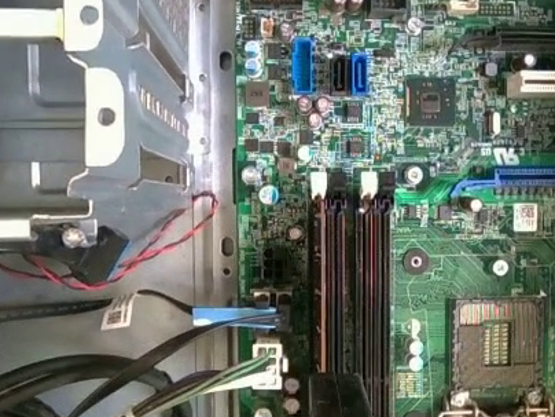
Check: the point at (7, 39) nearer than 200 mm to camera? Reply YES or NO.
YES
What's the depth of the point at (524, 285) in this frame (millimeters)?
244 mm
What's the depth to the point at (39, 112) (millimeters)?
253 mm
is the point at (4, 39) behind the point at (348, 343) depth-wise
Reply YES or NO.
NO
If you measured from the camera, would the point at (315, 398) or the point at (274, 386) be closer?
the point at (315, 398)
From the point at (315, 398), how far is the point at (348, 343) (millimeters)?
102 mm
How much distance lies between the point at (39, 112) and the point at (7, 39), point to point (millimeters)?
163 mm
